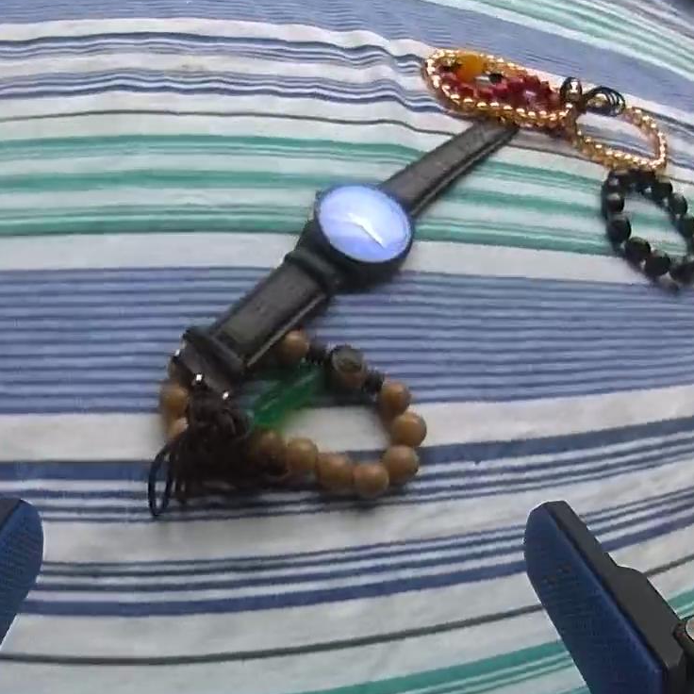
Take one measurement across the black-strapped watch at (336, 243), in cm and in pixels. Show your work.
Real size ≈ 3.3 cm
Edge pixels: (310, 218), (376, 282)
Apparent size = √((376 - 310)² + (282 - 218)²) = 92 px
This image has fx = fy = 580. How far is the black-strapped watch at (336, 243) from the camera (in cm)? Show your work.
Depth = focal length · real size / apparent size = 580 · 3.3 / 92 = 20.8 cm
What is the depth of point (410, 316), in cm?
20.5
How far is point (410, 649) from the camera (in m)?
0.154
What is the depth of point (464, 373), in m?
0.199
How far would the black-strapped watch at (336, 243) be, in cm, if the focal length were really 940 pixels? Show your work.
Depth = focal length · real size / apparent size = 940 · 3.3 / 92 = 33.7 cm
